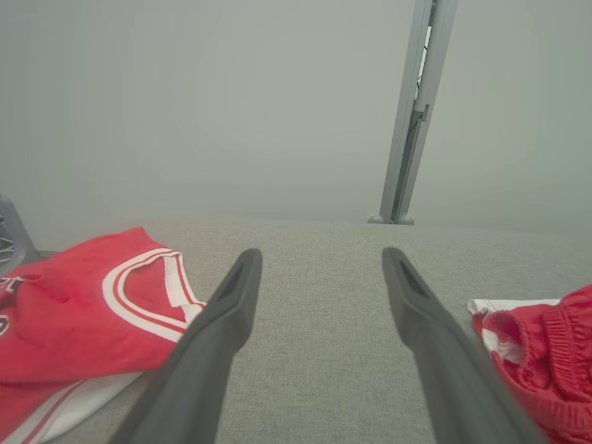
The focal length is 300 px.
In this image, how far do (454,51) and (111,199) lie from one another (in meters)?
0.837

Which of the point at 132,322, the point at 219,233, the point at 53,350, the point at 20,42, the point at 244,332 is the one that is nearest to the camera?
the point at 244,332

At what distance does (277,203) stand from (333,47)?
353 mm

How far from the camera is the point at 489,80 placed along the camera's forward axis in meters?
0.575

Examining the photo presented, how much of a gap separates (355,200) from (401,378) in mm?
539

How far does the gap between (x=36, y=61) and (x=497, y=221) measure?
1081 millimetres

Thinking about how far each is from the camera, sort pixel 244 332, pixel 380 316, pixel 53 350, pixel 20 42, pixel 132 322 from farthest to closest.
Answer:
pixel 20 42 → pixel 380 316 → pixel 132 322 → pixel 53 350 → pixel 244 332

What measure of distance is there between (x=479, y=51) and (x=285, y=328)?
0.631 metres

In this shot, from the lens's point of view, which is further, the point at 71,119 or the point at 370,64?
the point at 71,119

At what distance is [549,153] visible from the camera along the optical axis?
0.620 m

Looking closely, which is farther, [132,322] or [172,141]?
[172,141]

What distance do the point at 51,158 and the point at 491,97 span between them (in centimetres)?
98.6

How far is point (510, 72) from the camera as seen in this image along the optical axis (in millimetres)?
562

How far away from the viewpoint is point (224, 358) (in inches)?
2.92

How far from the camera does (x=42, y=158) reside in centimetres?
75.2

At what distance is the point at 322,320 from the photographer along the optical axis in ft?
0.879

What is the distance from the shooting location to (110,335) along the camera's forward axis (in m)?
0.210

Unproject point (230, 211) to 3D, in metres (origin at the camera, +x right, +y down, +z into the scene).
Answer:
(-0.158, -0.025, 0.768)

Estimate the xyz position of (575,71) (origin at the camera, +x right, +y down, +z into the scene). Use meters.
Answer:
(0.553, -0.302, 0.540)

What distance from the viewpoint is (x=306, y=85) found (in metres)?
0.616

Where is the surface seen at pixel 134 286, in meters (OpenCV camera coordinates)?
(-0.142, 0.058, 0.280)

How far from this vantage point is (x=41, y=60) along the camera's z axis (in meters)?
0.645
